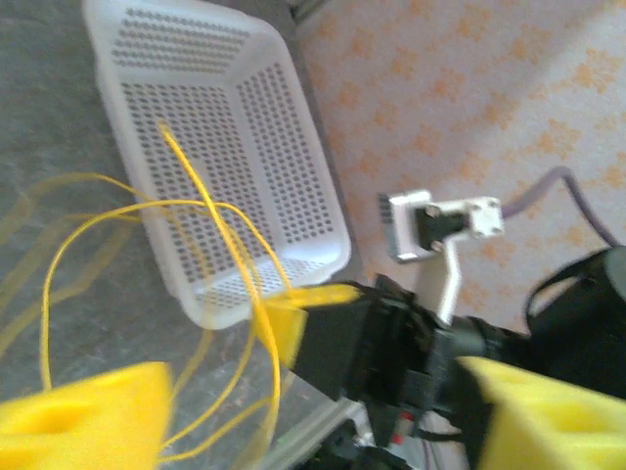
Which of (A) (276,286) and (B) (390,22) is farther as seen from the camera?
(B) (390,22)

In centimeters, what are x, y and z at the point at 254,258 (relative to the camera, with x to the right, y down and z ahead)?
(-7.5, 3.3, 54.4)

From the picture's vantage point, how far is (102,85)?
1.413ft

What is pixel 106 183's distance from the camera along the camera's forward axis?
42.6 centimetres

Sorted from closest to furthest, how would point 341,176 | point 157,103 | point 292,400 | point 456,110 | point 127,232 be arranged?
point 127,232
point 157,103
point 292,400
point 456,110
point 341,176

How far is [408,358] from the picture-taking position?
20.0 centimetres

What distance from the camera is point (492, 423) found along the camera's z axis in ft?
0.237

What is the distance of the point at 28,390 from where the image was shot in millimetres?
342

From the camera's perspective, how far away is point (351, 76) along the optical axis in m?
0.743

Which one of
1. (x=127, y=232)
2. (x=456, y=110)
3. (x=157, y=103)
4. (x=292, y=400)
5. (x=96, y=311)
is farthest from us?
(x=456, y=110)

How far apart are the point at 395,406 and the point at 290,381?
38.7 centimetres

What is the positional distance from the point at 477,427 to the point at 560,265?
0.612 metres

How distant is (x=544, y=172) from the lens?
0.569 meters

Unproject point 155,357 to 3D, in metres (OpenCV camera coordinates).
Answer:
(-0.170, 0.135, 0.425)

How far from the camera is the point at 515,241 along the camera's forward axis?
613mm

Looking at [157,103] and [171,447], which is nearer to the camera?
[171,447]

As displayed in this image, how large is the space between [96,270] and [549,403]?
0.426 metres

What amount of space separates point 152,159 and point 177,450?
1.102ft

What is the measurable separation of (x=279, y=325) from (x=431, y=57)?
593mm

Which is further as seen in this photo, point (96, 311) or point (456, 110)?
point (456, 110)

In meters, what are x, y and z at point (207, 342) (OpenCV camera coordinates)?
(-0.124, 0.131, 0.475)

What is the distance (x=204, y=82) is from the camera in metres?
0.543

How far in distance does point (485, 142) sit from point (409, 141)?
0.434ft
